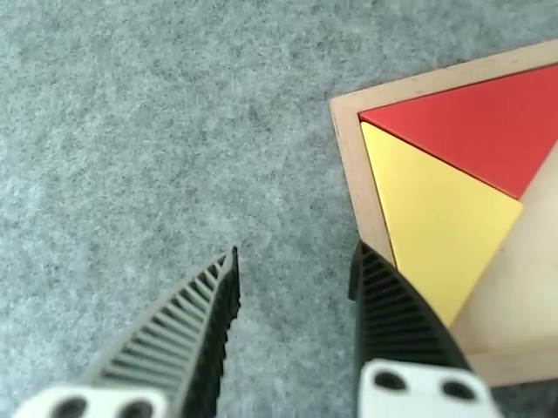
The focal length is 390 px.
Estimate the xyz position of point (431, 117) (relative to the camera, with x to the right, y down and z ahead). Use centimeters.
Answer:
(6.2, -3.7, 15.8)

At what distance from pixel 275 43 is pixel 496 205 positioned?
4.83 inches

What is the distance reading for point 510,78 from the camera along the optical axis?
0.155 meters

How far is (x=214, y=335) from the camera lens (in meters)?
0.096

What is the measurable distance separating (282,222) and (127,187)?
0.254 ft

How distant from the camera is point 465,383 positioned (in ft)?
0.235

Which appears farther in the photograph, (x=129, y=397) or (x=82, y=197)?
(x=82, y=197)

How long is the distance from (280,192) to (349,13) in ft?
0.302

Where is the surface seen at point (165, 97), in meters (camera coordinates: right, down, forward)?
(-0.056, -0.056, 0.196)

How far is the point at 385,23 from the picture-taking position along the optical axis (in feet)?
0.597

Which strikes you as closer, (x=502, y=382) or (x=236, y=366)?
(x=502, y=382)

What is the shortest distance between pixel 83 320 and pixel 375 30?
0.188m

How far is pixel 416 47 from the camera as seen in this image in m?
0.176

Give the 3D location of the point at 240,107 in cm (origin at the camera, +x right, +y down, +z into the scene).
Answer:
(-1.8, -4.8, 18.7)

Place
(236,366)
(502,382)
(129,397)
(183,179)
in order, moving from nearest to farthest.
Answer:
(129,397) < (502,382) < (236,366) < (183,179)

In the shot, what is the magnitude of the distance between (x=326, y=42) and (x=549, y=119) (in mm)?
99

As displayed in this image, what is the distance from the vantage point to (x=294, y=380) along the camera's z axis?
15.5 cm

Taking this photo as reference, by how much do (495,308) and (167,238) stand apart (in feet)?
0.446

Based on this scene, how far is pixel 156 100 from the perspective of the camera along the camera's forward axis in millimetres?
197

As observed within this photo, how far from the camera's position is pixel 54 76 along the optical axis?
0.214m

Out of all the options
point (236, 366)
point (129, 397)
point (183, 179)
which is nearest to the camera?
point (129, 397)

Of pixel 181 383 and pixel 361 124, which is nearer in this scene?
pixel 181 383

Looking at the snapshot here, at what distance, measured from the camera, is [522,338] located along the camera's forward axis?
14.0 centimetres
